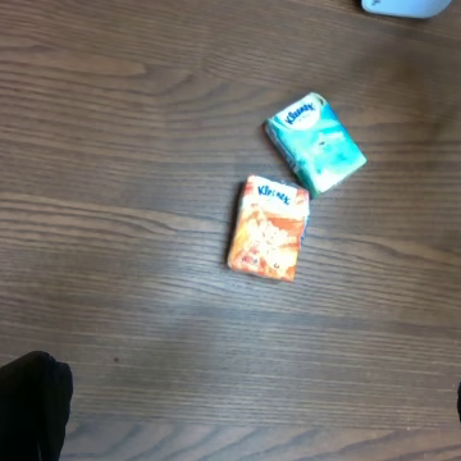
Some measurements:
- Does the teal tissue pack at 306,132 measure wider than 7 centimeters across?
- no
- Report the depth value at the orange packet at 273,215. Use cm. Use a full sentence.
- The distance from the camera to the orange packet at 273,215 is 31.9 centimeters.
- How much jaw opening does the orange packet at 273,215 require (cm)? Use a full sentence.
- The width across the orange packet at 273,215 works out to 5.2 centimeters.
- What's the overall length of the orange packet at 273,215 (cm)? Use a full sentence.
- The span of the orange packet at 273,215 along its longest direction is 7.3 centimeters.
